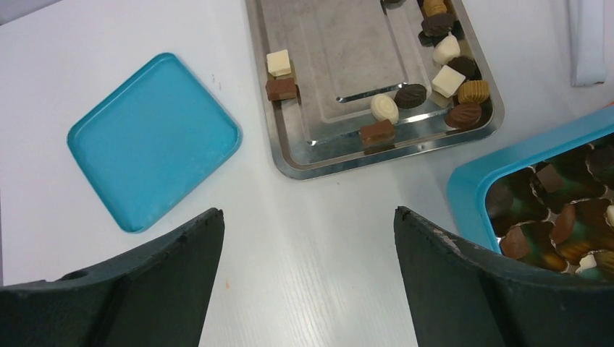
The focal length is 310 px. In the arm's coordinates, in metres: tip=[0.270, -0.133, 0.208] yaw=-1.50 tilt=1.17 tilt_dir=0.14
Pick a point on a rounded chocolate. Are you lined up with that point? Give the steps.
Rounded chocolate: at (410, 97)
Spot straight below the gripper: (341, 241)
Offset right in the picture ≈ 0.083 m
Offset up in the picture ≈ 0.154 m
Picture right, in the arm's axes = (cos(yaw), sin(yaw)) = (cos(-1.50), sin(-1.50)) = (0.071, -0.997)
Picture up, in the arm's axes = (-sin(yaw), cos(yaw)) = (0.997, 0.071)
Move = offset right × picture right + offset up × picture up = 0.083 × (0.071, -0.997) + 0.154 × (0.997, 0.071) = (0.159, -0.072) m
New position = tip + move = (0.270, -0.133) + (0.159, -0.072) = (0.429, -0.205) m
Distance to move = √(0.159² + (-0.072)²) = 0.175 m
Lined up (within 0.02 m)? 0.175 ≥ 0.02, so no
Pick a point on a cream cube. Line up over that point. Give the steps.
Cream cube: at (278, 59)
Spot straight below the gripper: (341, 241)
Offset right in the picture ≈ -0.068 m
Offset up in the picture ≈ 0.217 m
Picture right, in the arm's axes = (cos(yaw), sin(yaw)) = (cos(-1.50), sin(-1.50)) = (0.071, -0.997)
Picture up, in the arm's axes = (-sin(yaw), cos(yaw)) = (0.997, 0.071)
Move = offset right × picture right + offset up × picture up = -0.068 × (0.071, -0.997) + 0.217 × (0.997, 0.071) = (0.212, 0.083) m
New position = tip + move = (0.270, -0.133) + (0.212, 0.083) = (0.482, -0.050) m
Distance to move = √(0.212² + 0.083²) = 0.228 m
Already lined up (within 0.02 m)? 0.228 ≥ 0.02, so no
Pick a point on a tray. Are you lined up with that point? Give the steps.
Tray: at (154, 139)
Spot straight below the gripper: (341, 241)
Offset right in the picture ≈ -0.234 m
Offset up in the picture ≈ 0.132 m
Picture right, in the arm's axes = (cos(yaw), sin(yaw)) = (cos(-1.50), sin(-1.50)) = (0.071, -0.997)
Picture up, in the arm's axes = (-sin(yaw), cos(yaw)) = (0.997, 0.071)
Move = offset right × picture right + offset up × picture up = -0.234 × (0.071, -0.997) + 0.132 × (0.997, 0.071) = (0.115, 0.243) m
New position = tip + move = (0.270, -0.133) + (0.115, 0.243) = (0.385, 0.110) m
Distance to move = √(0.115² + 0.243²) = 0.269 m
Lined up (within 0.02 m)? 0.269 ≥ 0.02, so no
